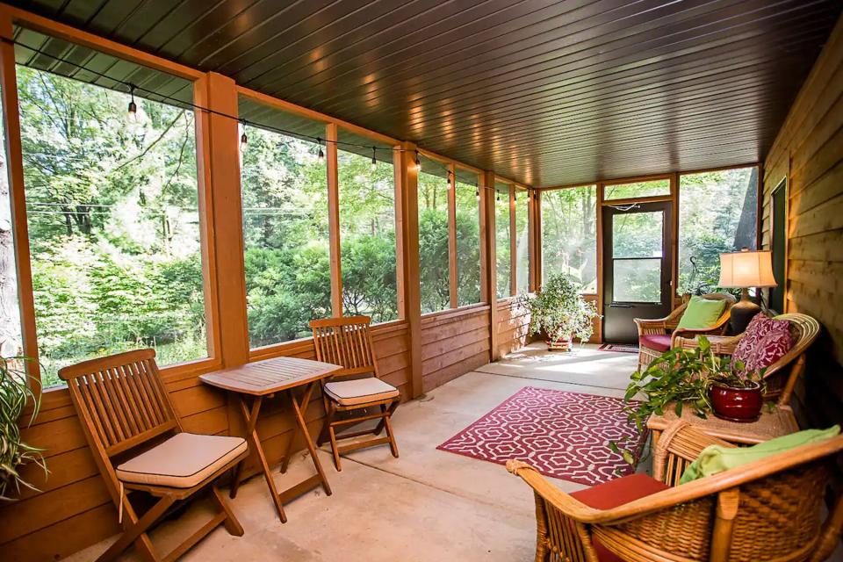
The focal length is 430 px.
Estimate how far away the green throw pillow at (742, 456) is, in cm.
105.1
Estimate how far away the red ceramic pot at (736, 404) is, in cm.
180.8
